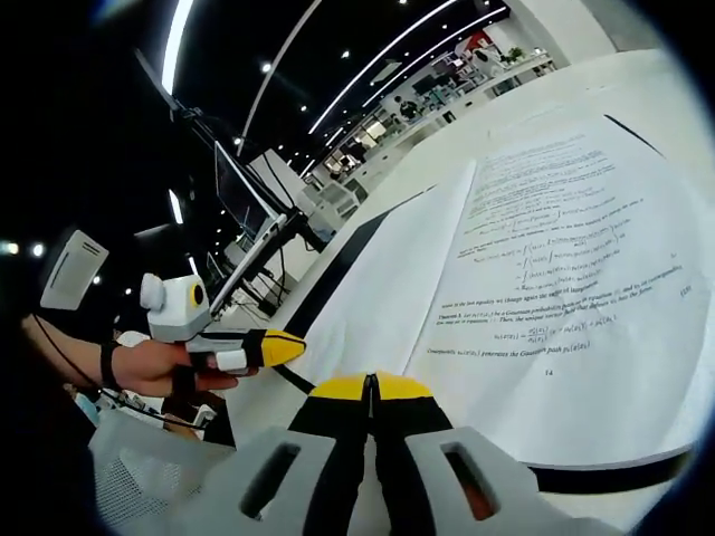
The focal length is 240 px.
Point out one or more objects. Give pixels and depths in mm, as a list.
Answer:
- printed page (559, 257): 88 mm

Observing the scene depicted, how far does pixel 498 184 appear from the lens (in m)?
0.18

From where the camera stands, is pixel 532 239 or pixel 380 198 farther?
pixel 380 198

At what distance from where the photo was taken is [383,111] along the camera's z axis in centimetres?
475.2

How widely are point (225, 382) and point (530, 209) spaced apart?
1.079 feet

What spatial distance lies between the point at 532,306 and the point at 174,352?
0.965 ft

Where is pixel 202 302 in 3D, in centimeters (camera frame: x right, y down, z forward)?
(-18.7, 3.2, 22.2)

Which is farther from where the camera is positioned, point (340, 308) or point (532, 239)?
point (340, 308)

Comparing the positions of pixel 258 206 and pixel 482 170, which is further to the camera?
pixel 258 206

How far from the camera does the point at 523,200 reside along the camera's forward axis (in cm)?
14.0

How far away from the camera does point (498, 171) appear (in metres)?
0.20

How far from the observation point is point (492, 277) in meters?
0.12

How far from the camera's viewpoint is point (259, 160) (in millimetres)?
4119

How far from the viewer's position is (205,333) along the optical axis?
23.1cm

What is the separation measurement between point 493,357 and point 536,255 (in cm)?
6.1

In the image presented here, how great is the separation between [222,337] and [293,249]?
2022 millimetres

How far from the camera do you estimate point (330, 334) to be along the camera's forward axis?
0.730 feet

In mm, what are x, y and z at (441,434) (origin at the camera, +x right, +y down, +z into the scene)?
(24, 51, 59)
